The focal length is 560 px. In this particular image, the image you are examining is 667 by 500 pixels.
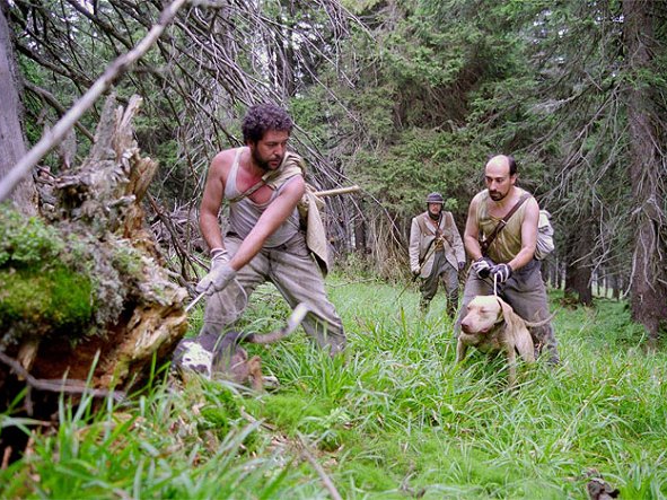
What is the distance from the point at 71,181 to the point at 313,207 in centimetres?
201

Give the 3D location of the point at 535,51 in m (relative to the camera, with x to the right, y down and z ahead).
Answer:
(4.55, -4.47, 12.40)

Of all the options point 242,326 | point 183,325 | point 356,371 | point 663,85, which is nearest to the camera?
point 183,325

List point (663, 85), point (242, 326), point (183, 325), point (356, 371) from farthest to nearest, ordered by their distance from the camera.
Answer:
point (663, 85) → point (242, 326) → point (356, 371) → point (183, 325)

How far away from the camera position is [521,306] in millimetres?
5607

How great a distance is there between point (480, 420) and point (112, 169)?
10.1 ft

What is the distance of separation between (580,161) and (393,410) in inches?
295

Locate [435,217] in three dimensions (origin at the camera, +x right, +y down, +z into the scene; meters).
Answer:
(1.59, -0.51, 8.67)

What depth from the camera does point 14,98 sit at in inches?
139

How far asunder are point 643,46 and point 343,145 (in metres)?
7.15

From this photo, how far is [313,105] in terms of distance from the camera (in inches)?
329

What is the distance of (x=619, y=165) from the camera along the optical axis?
9823 millimetres

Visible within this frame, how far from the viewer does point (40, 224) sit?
234 centimetres

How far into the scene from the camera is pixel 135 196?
10.1ft

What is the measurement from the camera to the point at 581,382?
16.8 ft

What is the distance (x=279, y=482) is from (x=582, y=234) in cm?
1356

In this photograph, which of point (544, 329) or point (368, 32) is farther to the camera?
point (544, 329)

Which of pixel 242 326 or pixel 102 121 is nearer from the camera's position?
pixel 102 121

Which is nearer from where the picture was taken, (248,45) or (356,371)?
(356,371)

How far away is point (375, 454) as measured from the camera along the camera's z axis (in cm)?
340

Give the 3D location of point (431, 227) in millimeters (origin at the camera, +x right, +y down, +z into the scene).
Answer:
(1527, -350, 8598)

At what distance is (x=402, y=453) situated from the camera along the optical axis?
348cm

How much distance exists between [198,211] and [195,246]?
1.51 meters
